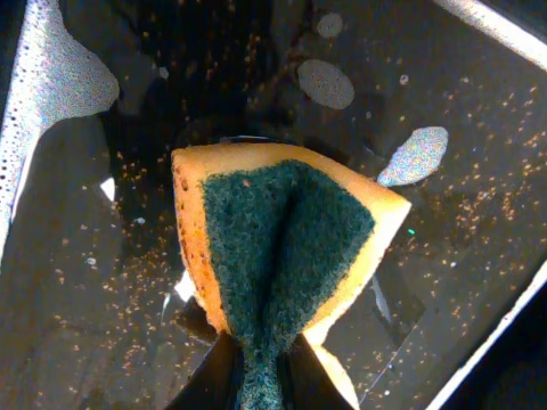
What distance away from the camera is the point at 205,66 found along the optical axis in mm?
88

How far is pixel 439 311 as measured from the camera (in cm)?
13.6

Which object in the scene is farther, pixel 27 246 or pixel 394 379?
pixel 394 379

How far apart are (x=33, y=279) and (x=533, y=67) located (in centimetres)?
15.2

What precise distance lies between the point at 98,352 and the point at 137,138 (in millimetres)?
73

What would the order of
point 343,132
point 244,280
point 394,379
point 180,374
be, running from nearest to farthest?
point 244,280
point 343,132
point 180,374
point 394,379

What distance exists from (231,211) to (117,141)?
0.124 feet

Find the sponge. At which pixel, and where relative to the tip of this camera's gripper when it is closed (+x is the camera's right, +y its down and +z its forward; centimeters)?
(279, 228), offset (0.6, -2.9, -1.1)

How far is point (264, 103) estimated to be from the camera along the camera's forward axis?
95 millimetres

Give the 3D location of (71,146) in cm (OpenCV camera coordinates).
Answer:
(-5.1, -1.5, 9.0)

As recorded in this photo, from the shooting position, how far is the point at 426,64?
0.10 metres

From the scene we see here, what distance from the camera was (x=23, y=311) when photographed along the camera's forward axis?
0.11m

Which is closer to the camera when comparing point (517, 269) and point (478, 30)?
point (478, 30)

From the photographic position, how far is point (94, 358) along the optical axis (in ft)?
0.39

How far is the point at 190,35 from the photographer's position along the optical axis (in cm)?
8.5

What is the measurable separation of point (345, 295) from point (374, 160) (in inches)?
1.65

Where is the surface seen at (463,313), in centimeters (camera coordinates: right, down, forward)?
(7.0, 4.0, 13.9)

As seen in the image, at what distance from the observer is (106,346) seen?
0.384ft
